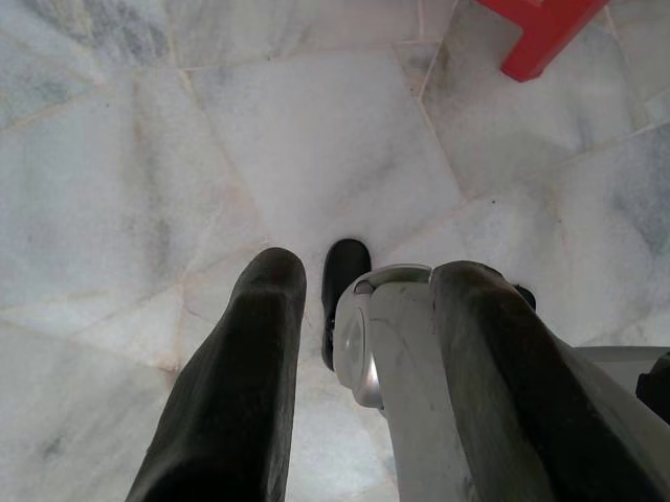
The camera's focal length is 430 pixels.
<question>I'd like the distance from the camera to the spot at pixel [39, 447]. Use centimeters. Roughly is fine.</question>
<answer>63 cm</answer>
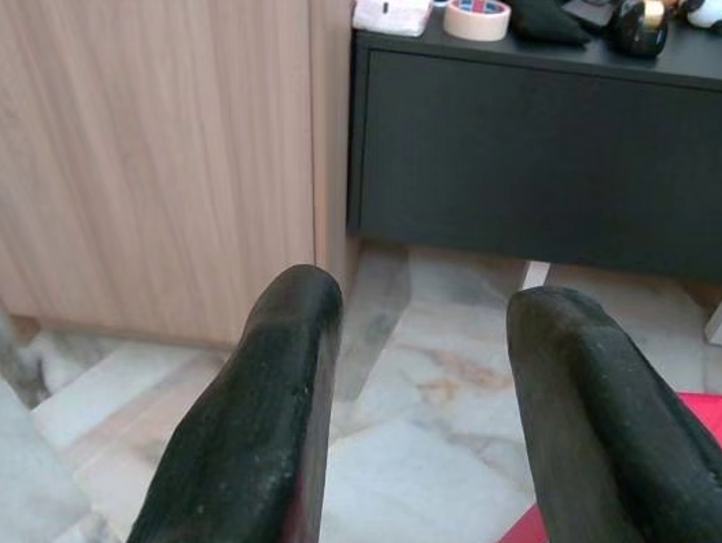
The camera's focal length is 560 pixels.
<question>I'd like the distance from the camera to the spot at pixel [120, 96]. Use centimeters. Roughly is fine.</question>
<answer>66 cm</answer>
